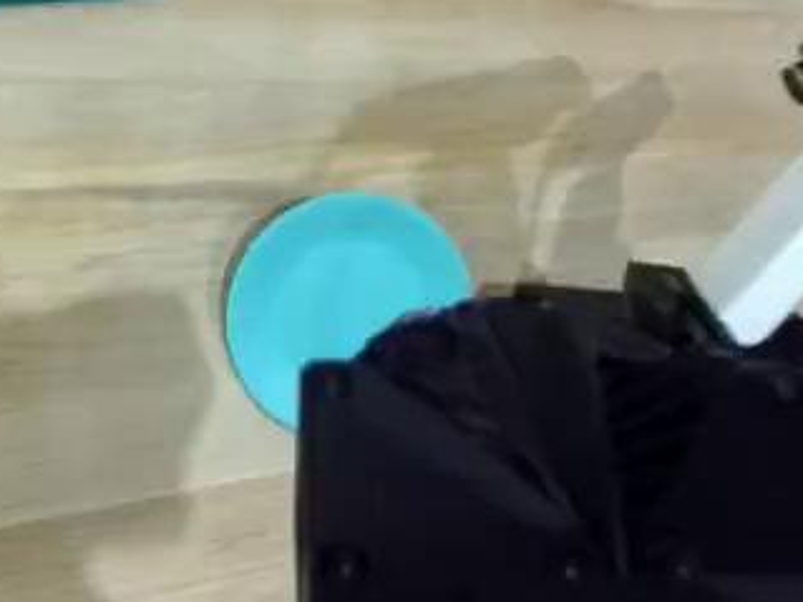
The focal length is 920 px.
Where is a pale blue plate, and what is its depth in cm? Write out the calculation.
Location: (348, 263)
Opposite edges: (232, 363), (424, 216)
Size in pixels = sqrt((424 - 232)^2 + (363 - 216)^2) = 242 px
True size ≈ 12.1 cm
Depth = focal length * true size / size in pixels = 920 * 12.1 / 242 = 46.0 cm
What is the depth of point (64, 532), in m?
0.383
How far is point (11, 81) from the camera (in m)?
0.392
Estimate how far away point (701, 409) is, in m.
0.161
